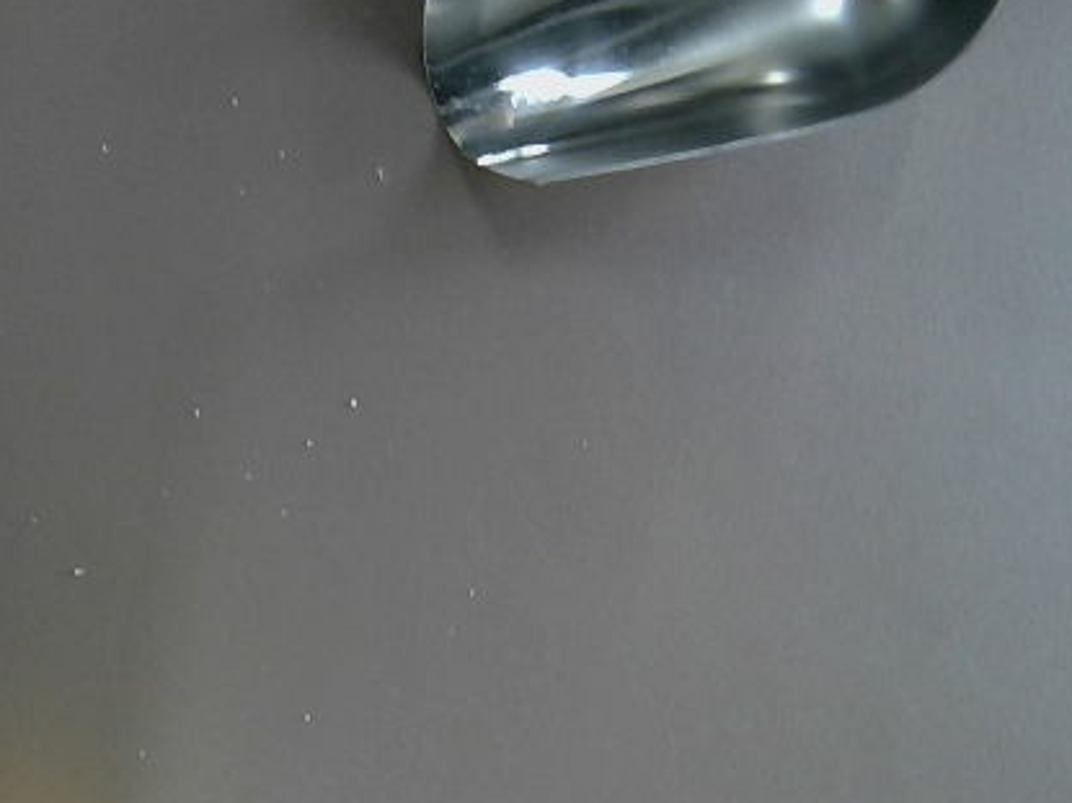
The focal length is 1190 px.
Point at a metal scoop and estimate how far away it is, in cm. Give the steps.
Position in the image: (631, 14)
Edge pixels: (424, 21), (982, 21)
Size in pixels = 982 - 424 = 558 px
Actual size ≈ 13.9 cm
Depth = focal length × actual size / size in pixels = 1190 × 13.9 / 558 = 29.6 cm
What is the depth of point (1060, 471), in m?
0.344
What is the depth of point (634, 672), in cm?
34.0
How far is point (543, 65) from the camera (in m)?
0.316
